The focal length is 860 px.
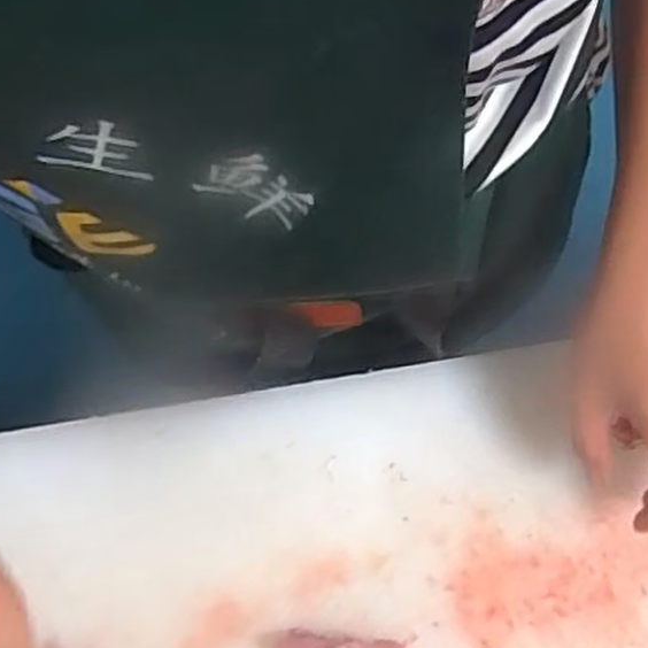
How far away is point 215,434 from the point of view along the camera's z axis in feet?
1.926

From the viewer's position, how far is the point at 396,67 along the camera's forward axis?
24.1 centimetres

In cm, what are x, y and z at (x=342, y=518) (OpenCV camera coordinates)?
(1.4, 12.4, 56.8)

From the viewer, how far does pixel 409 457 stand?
1.855ft

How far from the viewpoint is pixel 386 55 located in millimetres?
239

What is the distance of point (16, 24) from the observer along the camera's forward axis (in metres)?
0.233

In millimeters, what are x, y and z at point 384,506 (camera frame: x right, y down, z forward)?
(41, 117, 565)

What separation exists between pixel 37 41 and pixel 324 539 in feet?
1.307

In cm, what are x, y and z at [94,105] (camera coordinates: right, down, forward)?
(-6.6, -6.5, 26.6)

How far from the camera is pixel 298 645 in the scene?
540 millimetres

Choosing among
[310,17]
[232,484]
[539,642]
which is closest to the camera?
[310,17]

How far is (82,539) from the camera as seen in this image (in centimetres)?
57.1

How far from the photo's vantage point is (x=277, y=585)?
0.566 metres

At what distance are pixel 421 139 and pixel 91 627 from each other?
421mm

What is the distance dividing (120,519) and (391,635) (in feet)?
0.604

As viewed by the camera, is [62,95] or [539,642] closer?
[62,95]

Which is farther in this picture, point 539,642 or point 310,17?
point 539,642

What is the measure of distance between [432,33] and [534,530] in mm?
393

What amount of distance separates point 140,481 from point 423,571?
188mm

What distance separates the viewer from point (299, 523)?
0.573 meters

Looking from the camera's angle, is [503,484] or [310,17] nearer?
[310,17]

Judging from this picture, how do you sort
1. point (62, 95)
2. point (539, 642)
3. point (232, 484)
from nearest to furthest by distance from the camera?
point (62, 95) → point (539, 642) → point (232, 484)

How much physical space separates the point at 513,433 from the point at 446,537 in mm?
78
